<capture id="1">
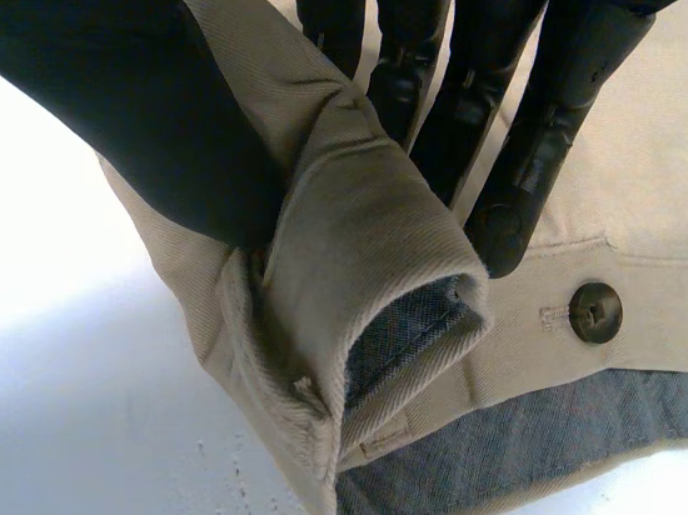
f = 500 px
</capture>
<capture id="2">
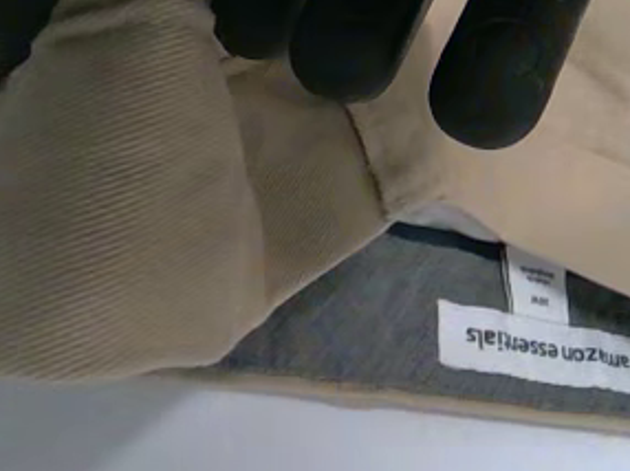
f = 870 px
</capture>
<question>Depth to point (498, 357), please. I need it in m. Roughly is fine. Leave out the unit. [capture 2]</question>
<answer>0.23</answer>
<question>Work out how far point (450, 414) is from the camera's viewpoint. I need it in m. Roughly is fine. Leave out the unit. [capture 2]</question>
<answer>0.22</answer>
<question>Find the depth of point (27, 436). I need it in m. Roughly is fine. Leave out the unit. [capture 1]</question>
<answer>0.14</answer>
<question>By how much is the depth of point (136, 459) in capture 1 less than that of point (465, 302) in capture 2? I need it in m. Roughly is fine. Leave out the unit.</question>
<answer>0.09</answer>
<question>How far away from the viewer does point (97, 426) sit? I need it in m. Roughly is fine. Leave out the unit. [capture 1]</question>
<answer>0.14</answer>
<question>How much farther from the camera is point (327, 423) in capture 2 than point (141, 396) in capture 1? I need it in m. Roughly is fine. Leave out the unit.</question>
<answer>0.06</answer>
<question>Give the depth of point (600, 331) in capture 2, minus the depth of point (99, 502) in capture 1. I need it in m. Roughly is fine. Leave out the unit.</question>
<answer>0.11</answer>
